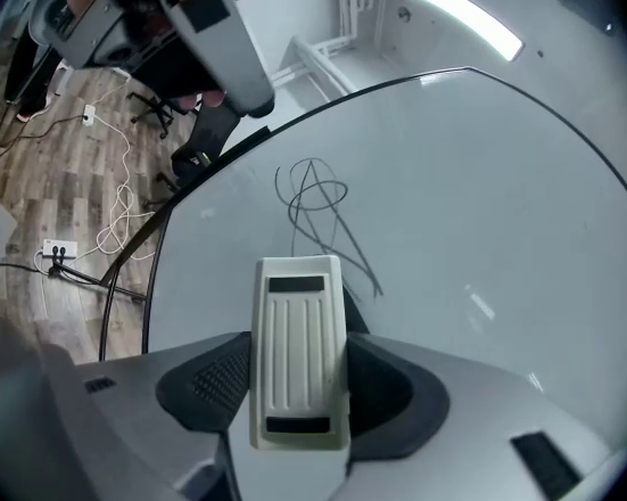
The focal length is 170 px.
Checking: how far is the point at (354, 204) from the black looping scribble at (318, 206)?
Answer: 40 mm.
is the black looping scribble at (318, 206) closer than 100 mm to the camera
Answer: No.
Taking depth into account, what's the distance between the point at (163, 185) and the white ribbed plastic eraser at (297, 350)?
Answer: 1866 mm.
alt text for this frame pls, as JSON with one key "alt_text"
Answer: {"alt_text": "Wrist camera view of a gripper holding a ribbed white block in front of a whiteboard with dark scribbles"}
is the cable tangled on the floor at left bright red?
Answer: No, the tangled cable on the floor is white.
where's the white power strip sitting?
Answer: on the wood-look floor
